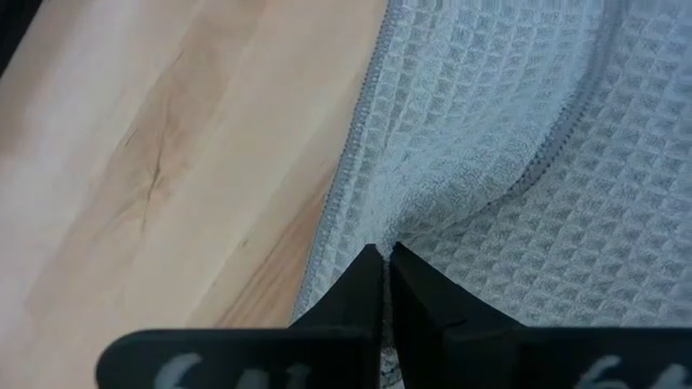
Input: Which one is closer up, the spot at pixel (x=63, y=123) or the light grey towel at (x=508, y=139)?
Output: Should be the light grey towel at (x=508, y=139).
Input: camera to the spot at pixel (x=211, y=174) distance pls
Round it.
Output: Close to 17 centimetres.
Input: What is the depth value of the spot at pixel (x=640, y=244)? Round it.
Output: 12 centimetres.
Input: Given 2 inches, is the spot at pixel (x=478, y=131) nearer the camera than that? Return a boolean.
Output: false
